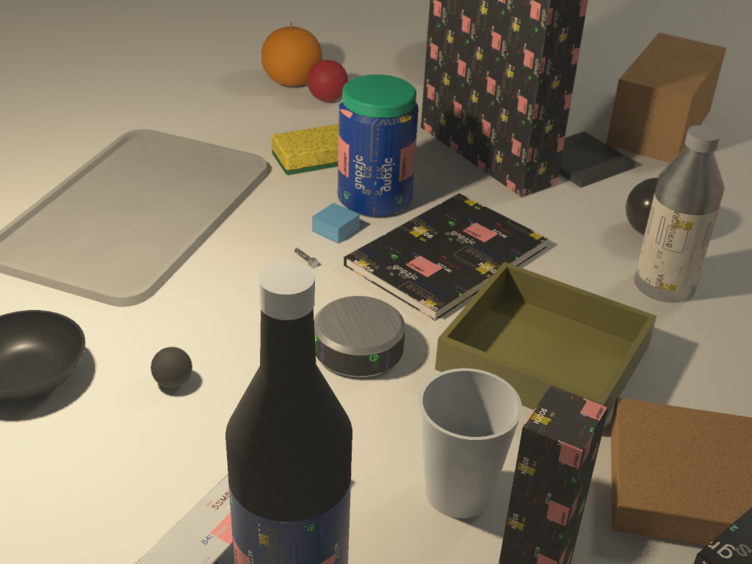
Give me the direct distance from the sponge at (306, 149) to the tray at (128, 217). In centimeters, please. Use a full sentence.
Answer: The sponge at (306, 149) and the tray at (128, 217) sit about 22.7 cm from each other.
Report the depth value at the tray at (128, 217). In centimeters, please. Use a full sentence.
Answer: The tray at (128, 217) appears at a camera distance of 111.4 cm.
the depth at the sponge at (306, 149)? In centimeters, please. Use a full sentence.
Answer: The z-distance from the camera to the sponge at (306, 149) is 120.3 cm.
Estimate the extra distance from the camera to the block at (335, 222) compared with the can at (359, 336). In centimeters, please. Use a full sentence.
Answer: The distance from the camera to the block at (335, 222) exceeds that to the can at (359, 336) by 17.7 cm.
